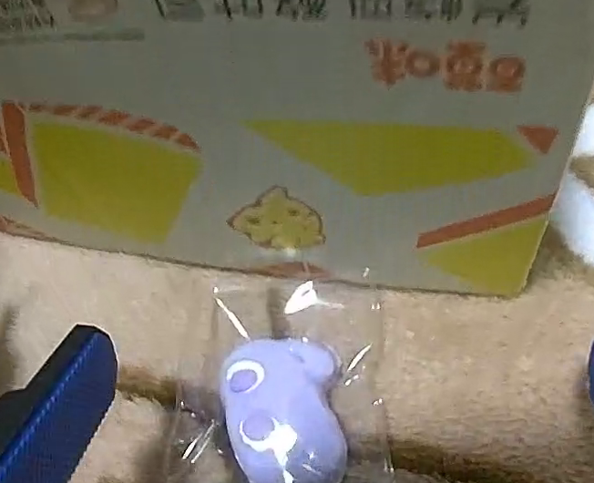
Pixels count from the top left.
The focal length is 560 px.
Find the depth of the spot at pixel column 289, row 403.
about 12.9 centimetres

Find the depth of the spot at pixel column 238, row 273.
about 16.4 centimetres

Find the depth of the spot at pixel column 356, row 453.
about 12.8 centimetres

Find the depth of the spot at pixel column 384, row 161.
about 10.3 centimetres

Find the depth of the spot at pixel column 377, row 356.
about 14.3 centimetres

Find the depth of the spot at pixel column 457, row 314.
about 14.5 centimetres

